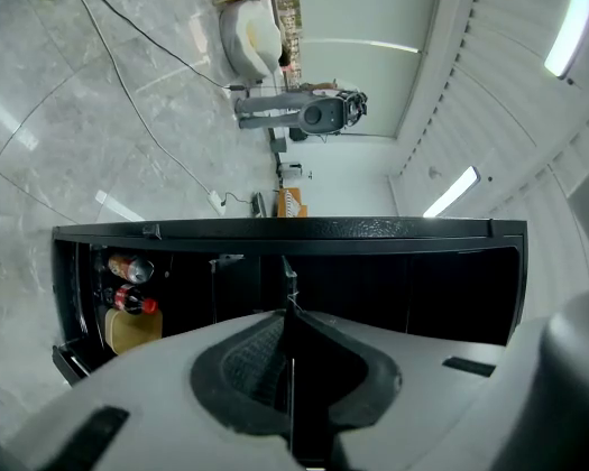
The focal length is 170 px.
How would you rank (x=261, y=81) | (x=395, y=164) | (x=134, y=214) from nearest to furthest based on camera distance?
(x=134, y=214), (x=261, y=81), (x=395, y=164)

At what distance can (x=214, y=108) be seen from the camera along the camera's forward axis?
3.470 feet

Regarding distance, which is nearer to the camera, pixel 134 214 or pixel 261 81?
pixel 134 214

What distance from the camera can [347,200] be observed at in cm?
343.0

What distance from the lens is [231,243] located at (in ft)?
0.478

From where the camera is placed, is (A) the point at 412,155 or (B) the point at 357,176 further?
(B) the point at 357,176

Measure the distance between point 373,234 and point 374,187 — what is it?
3907mm

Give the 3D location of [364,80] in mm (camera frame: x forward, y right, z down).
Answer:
(1946, 1102, -2380)

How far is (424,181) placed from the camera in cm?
255.2

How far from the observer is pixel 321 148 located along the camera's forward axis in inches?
121.89

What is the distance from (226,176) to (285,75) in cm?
210.5

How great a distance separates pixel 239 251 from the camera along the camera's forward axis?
0.475 ft

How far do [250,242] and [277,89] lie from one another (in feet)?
9.241

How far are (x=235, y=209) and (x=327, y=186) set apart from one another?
2.536 m

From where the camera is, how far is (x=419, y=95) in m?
1.857

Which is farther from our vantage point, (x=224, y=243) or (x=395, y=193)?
(x=395, y=193)

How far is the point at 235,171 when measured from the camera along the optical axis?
150.4 centimetres

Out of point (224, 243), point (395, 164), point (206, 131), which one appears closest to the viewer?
point (224, 243)

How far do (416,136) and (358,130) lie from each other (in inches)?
43.74

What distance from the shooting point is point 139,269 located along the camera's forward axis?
256 millimetres

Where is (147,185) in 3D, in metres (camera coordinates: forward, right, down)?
(0.586, -0.650, -0.218)

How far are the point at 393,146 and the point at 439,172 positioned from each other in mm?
1308

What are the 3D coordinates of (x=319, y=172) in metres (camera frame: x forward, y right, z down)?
(3.704, 0.570, -1.445)
